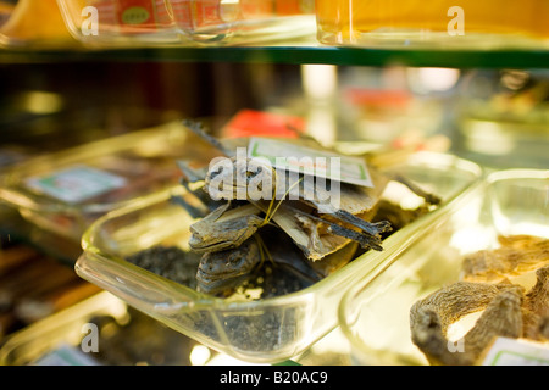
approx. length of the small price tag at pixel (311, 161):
70 mm
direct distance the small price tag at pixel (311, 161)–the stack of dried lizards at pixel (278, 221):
46 mm
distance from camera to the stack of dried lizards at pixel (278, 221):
405 mm
